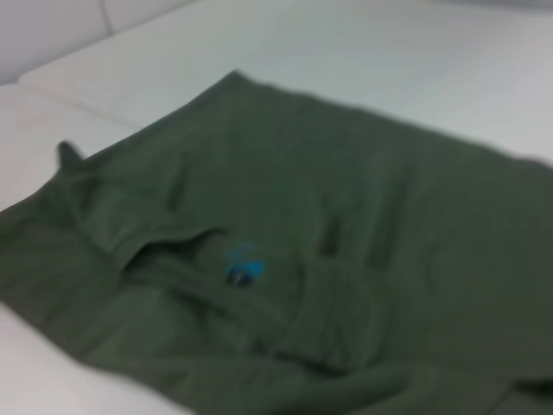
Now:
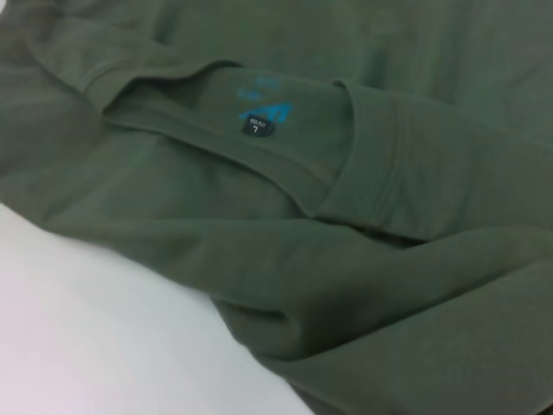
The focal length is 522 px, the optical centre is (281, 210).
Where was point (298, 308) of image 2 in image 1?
out of view
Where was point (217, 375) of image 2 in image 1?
out of view
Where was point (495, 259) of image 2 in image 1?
[413, 391]
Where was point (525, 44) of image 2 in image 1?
[449, 208]
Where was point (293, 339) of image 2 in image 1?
out of view
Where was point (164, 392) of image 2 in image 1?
out of view
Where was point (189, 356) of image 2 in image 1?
out of view
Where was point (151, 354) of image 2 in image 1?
out of view
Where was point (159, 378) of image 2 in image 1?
out of view
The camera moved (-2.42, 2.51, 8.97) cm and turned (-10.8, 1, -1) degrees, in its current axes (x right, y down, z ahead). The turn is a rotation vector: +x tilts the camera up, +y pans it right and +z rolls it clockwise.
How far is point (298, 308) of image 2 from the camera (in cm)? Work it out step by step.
Match in image 1: out of view, so can't triangulate
Depth ≈ 22.2 cm
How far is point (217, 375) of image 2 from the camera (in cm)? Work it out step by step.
Match in image 1: out of view, so can't triangulate
Depth ≈ 22.0 cm
